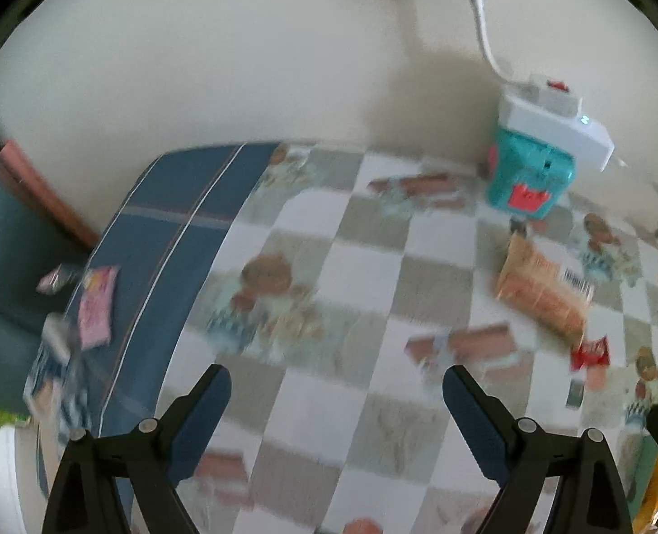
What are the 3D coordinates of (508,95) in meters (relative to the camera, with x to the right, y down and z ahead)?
(0.149, -0.151, 0.166)

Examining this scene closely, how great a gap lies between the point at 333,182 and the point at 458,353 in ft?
0.70

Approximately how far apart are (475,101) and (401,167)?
118 mm

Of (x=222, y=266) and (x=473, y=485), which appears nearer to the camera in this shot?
(x=473, y=485)

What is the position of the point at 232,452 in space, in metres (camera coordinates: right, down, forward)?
(-0.080, 0.147, 0.178)

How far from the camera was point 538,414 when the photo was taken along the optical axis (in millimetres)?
151

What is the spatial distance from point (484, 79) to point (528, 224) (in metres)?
0.16

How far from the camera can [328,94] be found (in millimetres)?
277

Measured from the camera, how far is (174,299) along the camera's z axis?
0.848 ft

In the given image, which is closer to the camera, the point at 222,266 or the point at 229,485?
the point at 229,485

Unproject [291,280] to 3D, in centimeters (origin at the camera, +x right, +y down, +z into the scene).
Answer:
(-3.4, 1.1, 24.6)

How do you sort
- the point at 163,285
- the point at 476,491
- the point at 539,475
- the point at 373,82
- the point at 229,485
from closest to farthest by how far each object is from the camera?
the point at 539,475 < the point at 476,491 < the point at 229,485 < the point at 373,82 < the point at 163,285

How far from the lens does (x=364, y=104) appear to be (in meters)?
0.28

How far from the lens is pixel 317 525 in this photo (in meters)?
0.14

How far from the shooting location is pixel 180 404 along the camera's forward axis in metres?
0.07

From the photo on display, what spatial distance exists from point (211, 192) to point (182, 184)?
0.242 ft

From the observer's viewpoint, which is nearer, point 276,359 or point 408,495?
point 408,495

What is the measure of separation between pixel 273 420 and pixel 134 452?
155 mm

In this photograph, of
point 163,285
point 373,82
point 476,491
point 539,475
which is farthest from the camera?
point 163,285

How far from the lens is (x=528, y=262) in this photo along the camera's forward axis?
0.18 metres

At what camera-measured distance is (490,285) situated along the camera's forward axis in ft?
0.70

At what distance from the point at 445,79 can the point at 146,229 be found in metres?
0.41

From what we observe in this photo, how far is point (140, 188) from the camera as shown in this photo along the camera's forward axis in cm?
38.8
